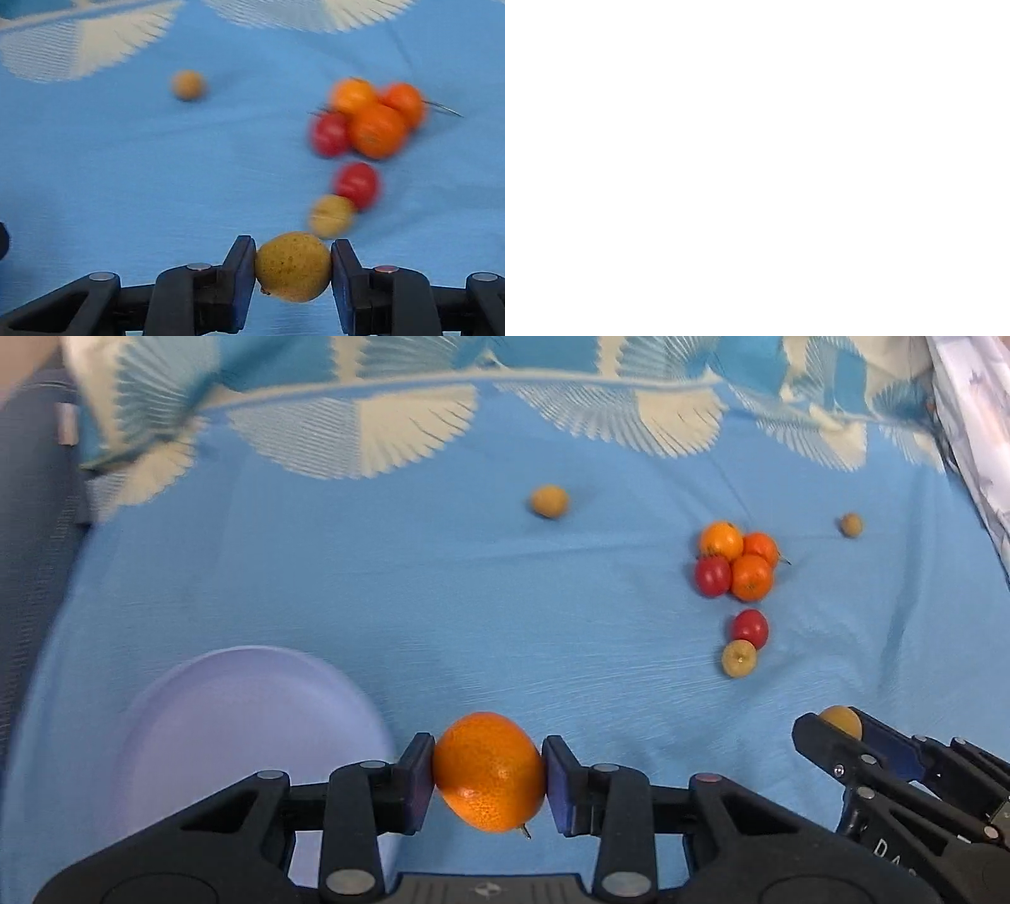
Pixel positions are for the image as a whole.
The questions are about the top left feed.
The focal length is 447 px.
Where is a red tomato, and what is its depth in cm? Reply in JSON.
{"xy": [327, 133], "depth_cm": 31.1}
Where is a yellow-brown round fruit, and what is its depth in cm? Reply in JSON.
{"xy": [292, 265], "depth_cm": 12.8}
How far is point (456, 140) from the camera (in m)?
0.309
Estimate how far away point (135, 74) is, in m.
0.423
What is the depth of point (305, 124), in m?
0.342
